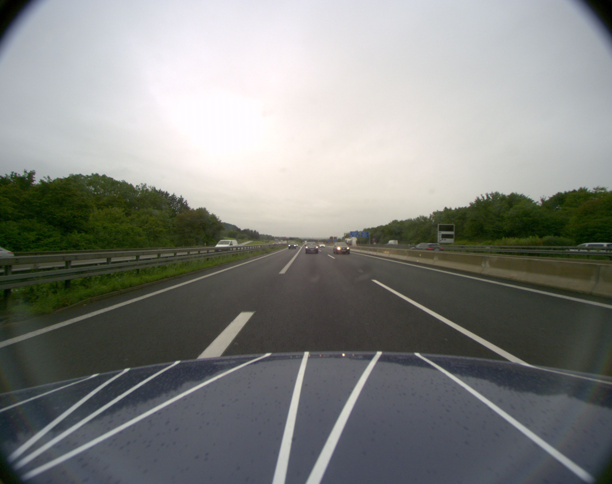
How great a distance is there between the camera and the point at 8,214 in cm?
1909

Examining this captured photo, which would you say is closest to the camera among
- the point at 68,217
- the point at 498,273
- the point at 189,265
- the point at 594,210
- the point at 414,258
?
the point at 498,273

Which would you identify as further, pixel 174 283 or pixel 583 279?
pixel 174 283

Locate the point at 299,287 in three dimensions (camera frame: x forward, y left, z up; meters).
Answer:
(8.03, 0.31, -1.61)

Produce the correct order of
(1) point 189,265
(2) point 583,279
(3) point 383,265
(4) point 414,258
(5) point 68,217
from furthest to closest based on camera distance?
(5) point 68,217 > (4) point 414,258 > (3) point 383,265 > (1) point 189,265 > (2) point 583,279

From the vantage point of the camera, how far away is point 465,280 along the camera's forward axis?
8742mm

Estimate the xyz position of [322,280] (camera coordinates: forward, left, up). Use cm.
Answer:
(936, -68, -157)

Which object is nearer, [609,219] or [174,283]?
[174,283]

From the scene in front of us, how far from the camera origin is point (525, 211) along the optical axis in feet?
138

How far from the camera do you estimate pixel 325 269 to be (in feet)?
43.0

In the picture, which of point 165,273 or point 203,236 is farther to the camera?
point 203,236

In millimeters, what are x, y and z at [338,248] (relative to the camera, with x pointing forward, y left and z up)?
(28992, -4183, -504)

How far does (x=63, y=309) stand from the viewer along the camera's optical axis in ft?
18.4

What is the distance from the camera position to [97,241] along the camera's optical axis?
81.0 feet

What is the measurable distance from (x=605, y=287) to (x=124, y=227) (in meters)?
39.9

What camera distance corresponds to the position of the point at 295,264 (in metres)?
16.4

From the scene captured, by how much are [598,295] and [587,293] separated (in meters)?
0.23

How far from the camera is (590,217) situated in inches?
1409

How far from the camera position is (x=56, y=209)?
2254 centimetres

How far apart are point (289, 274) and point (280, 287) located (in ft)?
9.53

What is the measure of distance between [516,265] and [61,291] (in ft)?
48.7

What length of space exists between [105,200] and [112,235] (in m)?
25.8

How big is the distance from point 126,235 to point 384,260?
3257 cm
